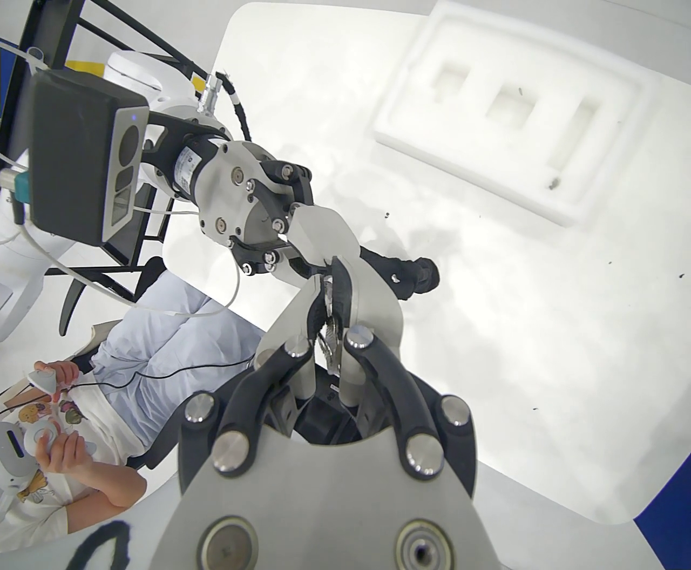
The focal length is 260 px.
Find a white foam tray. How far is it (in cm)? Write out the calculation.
Position in the image: (512, 118)
Endpoints: (480, 186), (551, 30)
Span in pixels = sqrt((551 - 480)^2 + (186 - 30)^2) = 171 px
Physical span ≈ 21.0 cm
Distance from the camera = focal length * physical span / span in pixels = 260 * 21.0 / 171 = 31.9 cm
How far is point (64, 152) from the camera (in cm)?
9.6
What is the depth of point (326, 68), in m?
0.436
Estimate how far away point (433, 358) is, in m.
0.398
